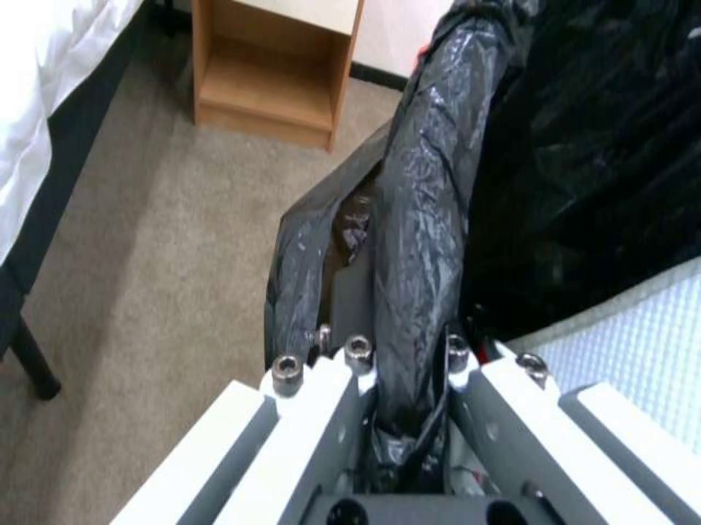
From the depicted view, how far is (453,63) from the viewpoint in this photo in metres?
0.116

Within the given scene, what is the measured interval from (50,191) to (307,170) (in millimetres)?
627

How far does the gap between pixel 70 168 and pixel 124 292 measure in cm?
21.6

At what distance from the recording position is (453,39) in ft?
0.394

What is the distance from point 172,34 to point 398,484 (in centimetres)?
131.1

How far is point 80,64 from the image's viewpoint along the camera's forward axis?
394mm

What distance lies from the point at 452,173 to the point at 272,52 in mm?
1160

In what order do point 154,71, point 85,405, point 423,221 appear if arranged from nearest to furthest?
point 423,221
point 85,405
point 154,71

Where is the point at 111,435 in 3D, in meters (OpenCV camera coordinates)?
(-0.374, 0.210, 0.557)

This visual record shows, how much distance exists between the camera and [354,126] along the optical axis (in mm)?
1198

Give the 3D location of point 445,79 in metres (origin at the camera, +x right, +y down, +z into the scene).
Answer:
(0.031, -0.043, 0.114)

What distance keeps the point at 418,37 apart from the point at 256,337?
1.032 meters

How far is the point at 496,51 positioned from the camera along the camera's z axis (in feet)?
0.405

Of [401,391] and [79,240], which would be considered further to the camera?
[79,240]

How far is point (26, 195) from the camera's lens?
307 millimetres

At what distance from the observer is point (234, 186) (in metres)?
0.897

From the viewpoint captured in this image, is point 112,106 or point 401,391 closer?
point 401,391

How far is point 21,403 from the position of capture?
1.776ft

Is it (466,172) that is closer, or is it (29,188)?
(466,172)

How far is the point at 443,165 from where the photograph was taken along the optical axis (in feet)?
0.348

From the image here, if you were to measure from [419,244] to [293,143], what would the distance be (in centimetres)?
101.1

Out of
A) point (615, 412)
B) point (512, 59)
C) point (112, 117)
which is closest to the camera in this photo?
point (615, 412)

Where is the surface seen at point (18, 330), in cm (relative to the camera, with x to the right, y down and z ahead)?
(-43.5, 7.2, 46.7)
